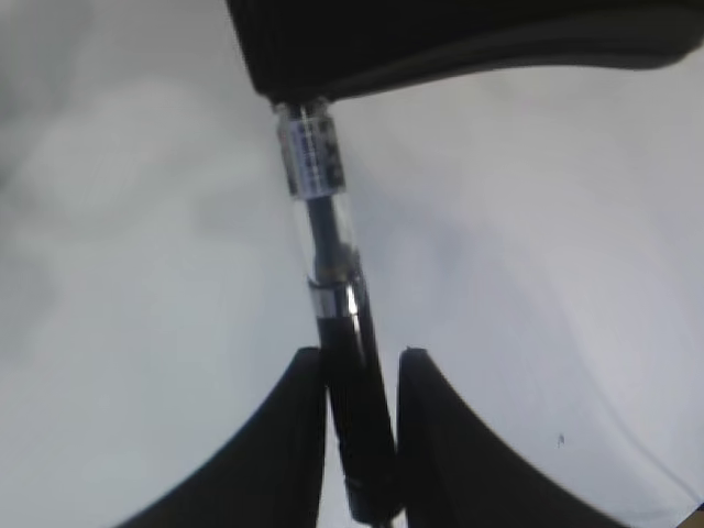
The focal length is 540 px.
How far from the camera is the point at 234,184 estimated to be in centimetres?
31.6

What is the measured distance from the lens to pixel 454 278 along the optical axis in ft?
1.201

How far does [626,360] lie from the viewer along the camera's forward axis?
0.412 metres

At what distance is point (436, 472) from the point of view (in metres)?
0.075

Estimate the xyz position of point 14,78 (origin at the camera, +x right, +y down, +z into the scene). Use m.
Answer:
(-0.173, -0.086, 0.280)

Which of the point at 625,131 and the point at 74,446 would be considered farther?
the point at 625,131

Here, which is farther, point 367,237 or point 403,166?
point 403,166

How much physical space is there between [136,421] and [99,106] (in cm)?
16.7

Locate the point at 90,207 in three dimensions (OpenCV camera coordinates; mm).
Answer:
(-135, -20, 280)

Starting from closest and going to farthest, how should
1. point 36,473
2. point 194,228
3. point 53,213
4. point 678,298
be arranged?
point 36,473, point 53,213, point 194,228, point 678,298

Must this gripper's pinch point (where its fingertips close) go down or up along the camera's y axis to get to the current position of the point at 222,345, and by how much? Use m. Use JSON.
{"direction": "down", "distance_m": 0.022}

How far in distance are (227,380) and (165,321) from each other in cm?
4.4

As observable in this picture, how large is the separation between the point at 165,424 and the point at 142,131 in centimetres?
15.6

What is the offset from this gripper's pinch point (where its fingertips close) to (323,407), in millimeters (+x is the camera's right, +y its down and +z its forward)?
(-8, -1, -17)

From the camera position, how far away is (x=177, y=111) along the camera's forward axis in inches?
12.30

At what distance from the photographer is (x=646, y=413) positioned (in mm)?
406

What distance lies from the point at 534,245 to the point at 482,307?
72 mm

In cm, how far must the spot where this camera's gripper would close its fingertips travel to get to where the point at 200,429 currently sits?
18.4

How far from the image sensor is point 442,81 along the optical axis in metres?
0.407

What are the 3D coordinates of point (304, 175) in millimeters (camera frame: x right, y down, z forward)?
(-8, -12, 91)

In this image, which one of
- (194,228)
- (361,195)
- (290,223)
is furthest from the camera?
(361,195)

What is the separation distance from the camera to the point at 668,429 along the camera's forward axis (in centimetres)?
41.1

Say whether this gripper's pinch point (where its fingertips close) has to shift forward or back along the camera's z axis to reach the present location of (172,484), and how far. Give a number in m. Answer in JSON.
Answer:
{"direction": "forward", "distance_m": 0.143}

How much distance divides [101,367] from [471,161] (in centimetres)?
27.7

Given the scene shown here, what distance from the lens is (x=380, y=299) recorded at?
13.30 inches

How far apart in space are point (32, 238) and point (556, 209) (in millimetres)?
352

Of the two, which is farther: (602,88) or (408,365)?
(602,88)
